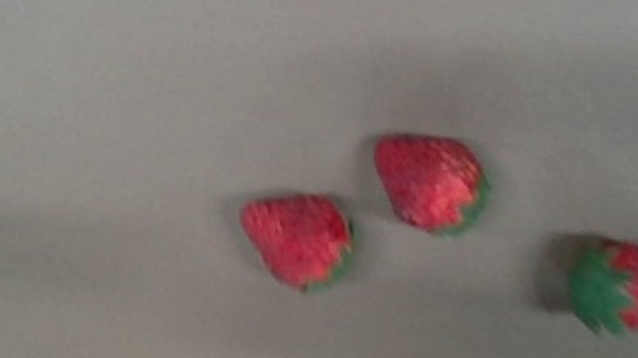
grip width for the red strawberry at column 435, row 184 ... 0.033 m
camera depth of the red strawberry at column 435, row 184 ... 0.273 m
